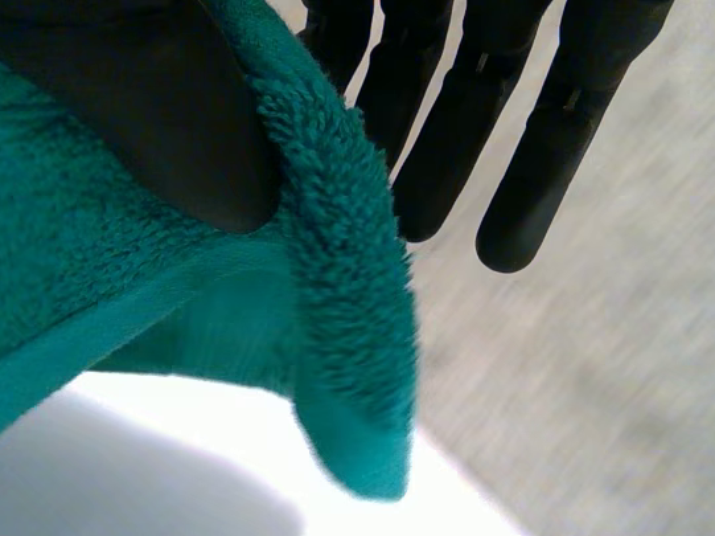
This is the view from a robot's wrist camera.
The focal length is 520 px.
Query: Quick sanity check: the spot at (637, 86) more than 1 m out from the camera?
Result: No
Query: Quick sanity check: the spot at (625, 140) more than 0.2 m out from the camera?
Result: Yes
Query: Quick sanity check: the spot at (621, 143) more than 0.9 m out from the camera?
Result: No
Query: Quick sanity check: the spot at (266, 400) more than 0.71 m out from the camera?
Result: No
